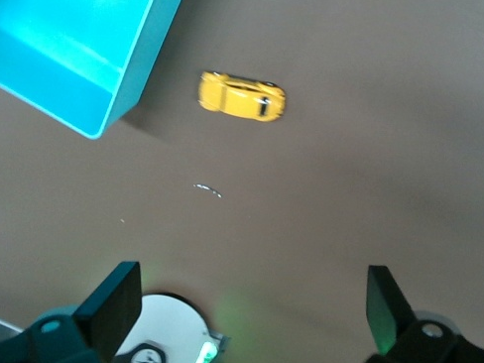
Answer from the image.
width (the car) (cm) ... 5
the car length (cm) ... 11
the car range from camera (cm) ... 48
